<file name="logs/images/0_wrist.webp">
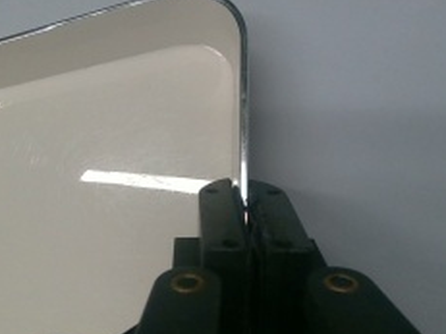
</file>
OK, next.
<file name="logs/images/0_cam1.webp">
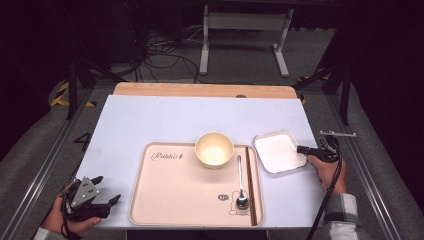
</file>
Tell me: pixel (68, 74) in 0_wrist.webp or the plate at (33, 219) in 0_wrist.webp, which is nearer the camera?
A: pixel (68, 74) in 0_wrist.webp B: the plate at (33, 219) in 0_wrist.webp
B
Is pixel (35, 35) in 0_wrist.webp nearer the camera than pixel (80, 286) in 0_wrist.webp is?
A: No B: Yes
A
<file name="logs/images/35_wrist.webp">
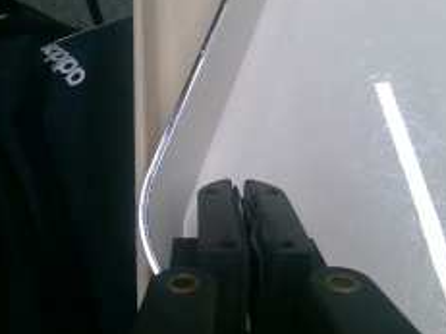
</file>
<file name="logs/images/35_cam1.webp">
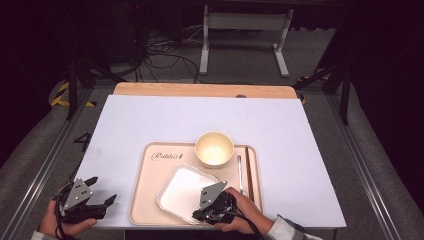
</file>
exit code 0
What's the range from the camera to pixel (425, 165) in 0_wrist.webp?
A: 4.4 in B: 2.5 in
A
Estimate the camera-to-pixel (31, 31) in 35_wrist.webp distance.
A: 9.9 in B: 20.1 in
A
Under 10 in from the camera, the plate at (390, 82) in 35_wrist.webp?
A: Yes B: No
A
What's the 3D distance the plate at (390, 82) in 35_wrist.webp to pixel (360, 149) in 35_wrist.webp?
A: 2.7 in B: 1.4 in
B
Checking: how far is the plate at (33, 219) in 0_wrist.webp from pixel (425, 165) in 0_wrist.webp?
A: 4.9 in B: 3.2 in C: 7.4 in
A
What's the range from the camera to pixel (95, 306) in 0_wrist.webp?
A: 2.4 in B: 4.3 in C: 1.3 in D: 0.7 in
B
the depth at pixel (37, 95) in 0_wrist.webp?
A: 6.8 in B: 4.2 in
A
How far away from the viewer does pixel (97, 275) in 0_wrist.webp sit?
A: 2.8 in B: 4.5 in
B
